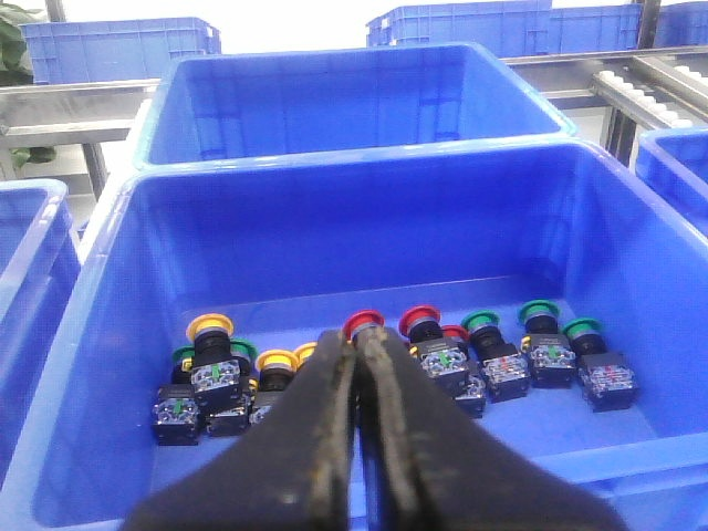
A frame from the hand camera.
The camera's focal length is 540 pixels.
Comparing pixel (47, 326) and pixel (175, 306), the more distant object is pixel (175, 306).
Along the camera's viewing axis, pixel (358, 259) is 0.551 m out.
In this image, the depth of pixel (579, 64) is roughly 1.181 m.
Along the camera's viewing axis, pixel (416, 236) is 0.545 m out.
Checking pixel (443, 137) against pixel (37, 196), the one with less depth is pixel (37, 196).
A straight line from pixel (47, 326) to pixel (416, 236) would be 0.328 m long.
